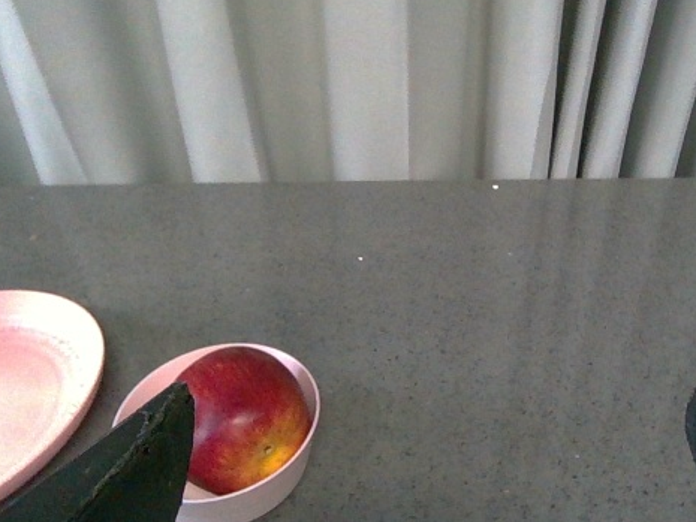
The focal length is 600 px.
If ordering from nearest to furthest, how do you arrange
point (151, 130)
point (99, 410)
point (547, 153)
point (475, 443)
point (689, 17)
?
point (475, 443), point (99, 410), point (689, 17), point (547, 153), point (151, 130)

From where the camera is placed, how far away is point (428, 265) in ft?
1.822

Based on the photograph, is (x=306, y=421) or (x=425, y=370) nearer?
(x=306, y=421)

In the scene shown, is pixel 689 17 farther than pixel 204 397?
Yes

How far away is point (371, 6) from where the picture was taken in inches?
23.76

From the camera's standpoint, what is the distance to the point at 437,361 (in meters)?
0.441

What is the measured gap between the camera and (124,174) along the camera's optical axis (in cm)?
75.0

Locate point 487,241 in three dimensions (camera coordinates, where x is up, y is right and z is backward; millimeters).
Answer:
(19, 140, -590)

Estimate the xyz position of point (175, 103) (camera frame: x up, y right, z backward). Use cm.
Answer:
(18.1, -19.8, -70.4)

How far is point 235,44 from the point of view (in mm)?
643

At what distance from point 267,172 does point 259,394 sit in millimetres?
456

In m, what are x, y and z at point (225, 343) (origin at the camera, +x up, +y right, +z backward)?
(-0.065, -0.095, -0.474)

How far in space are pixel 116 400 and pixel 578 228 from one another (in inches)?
18.05

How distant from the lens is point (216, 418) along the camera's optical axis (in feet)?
1.040

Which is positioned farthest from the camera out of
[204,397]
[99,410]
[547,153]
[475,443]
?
[547,153]

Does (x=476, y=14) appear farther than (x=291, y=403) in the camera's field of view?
Yes

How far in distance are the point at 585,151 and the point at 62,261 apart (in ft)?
1.875

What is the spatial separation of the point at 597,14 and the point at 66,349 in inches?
22.20

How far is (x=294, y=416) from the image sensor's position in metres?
0.334

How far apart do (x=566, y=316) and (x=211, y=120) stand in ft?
1.464

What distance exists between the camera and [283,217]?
0.651 meters

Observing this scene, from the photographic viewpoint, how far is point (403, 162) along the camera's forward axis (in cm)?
69.4
